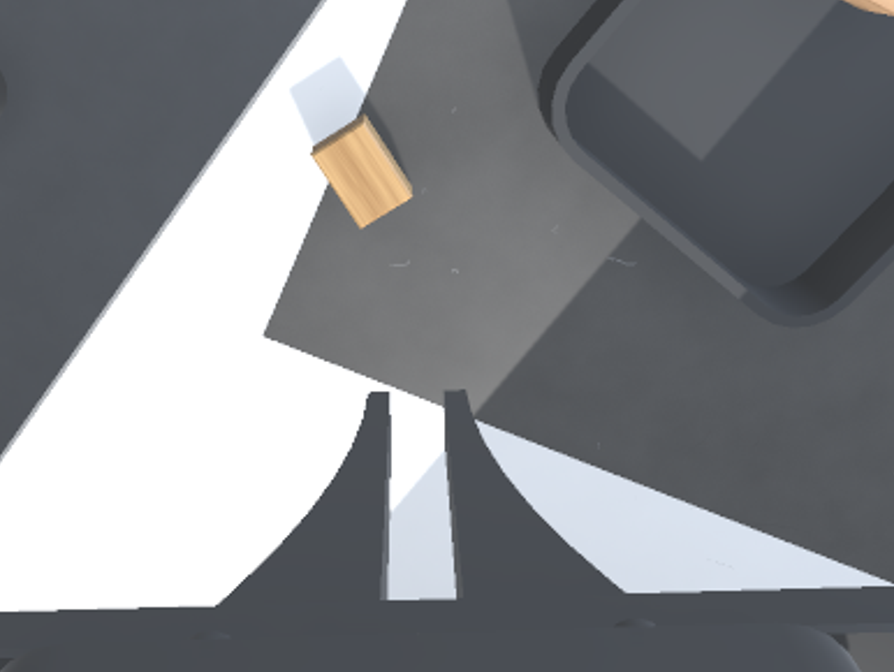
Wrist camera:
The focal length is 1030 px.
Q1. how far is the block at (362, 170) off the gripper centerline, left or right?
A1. 0.020 metres left.

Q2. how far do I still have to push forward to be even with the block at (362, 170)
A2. 0.291 metres.

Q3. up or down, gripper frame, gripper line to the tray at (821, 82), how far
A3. 0.013 metres up.

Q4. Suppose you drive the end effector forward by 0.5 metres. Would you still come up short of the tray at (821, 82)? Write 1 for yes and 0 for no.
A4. 0

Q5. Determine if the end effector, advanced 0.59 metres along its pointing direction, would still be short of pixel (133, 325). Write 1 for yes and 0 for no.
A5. 0

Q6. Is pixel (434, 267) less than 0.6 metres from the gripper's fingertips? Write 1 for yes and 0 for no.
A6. 1

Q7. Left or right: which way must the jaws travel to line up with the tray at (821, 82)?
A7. Right.

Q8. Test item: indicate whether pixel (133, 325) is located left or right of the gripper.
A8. Left.

